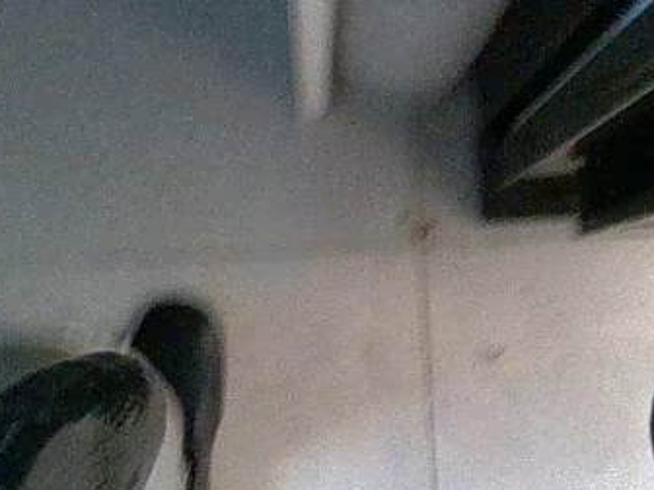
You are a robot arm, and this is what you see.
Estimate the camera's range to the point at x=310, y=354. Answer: 61.8 centimetres
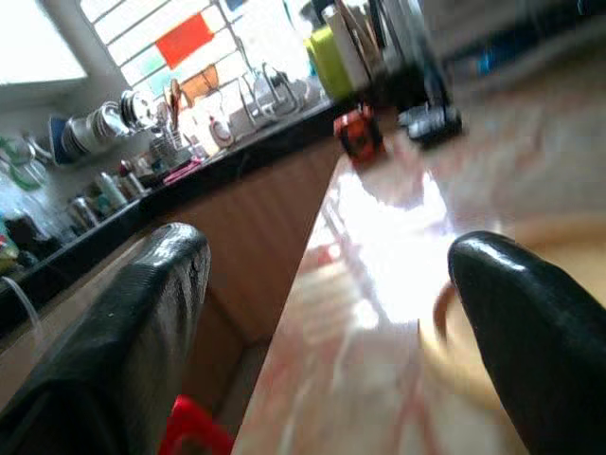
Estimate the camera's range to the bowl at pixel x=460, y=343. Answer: 18.7 centimetres
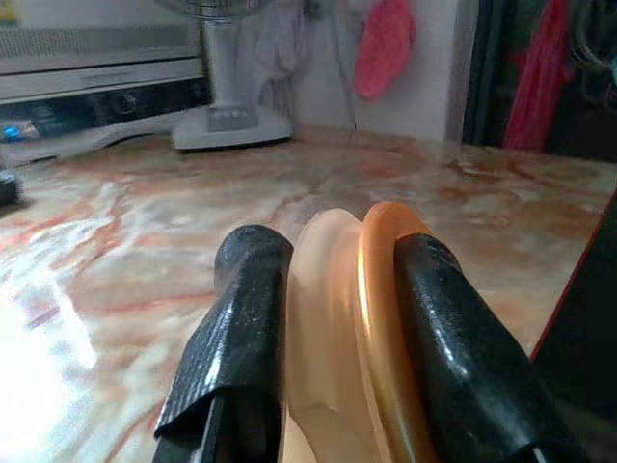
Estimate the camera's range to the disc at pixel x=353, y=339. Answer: 7.2 centimetres
